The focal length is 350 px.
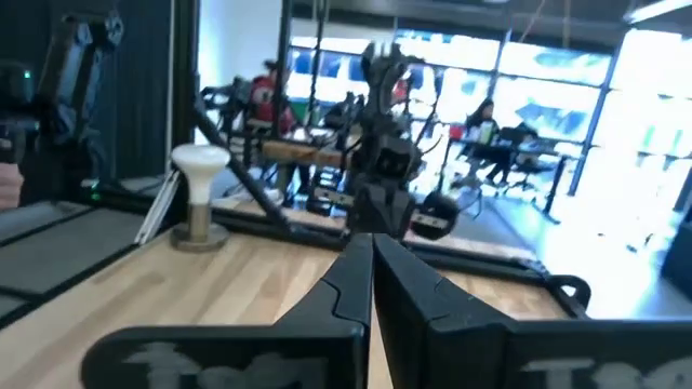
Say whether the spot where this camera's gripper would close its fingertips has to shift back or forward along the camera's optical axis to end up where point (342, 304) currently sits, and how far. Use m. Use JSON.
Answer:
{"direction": "back", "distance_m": 0.045}

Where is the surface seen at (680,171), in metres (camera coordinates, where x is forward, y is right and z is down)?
(3.876, 3.746, -0.226)

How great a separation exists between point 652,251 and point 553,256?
1110 mm

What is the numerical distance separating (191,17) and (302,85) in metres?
3.257

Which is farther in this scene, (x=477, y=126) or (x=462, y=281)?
(x=477, y=126)

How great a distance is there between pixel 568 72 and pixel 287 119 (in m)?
3.781

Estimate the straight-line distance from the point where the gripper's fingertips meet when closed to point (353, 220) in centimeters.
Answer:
31.2

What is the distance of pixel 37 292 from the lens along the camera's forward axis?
1.463 ft

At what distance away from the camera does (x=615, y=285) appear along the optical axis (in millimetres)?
2558

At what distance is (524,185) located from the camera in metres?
4.311

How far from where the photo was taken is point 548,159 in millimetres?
4089

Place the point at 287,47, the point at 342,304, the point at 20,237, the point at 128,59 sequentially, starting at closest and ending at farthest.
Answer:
the point at 342,304 → the point at 20,237 → the point at 287,47 → the point at 128,59

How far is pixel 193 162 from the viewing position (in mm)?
571

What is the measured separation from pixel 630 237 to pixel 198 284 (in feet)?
14.364

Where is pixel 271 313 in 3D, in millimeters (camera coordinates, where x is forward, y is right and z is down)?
(477, -97, 166)

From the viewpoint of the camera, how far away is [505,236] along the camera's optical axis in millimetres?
3243

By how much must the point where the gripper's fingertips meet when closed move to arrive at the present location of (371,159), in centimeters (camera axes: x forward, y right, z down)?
(33.4, 2.4, -5.9)

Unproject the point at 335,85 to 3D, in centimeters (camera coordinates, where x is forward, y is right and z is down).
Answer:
(406.2, -9.0, -122.0)

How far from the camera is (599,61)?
3.990 m

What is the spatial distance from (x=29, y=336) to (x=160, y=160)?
11.495 ft

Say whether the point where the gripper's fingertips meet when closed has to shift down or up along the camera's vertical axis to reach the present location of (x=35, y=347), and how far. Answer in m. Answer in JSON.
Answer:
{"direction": "down", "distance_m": 0.146}

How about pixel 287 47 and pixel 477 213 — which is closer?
pixel 287 47

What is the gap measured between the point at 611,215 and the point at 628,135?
0.957 metres

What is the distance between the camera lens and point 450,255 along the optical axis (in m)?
0.702

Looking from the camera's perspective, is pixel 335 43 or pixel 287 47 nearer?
pixel 287 47

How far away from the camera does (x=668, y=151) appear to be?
3.983 m

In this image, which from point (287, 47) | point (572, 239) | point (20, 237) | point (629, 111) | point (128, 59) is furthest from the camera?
point (629, 111)
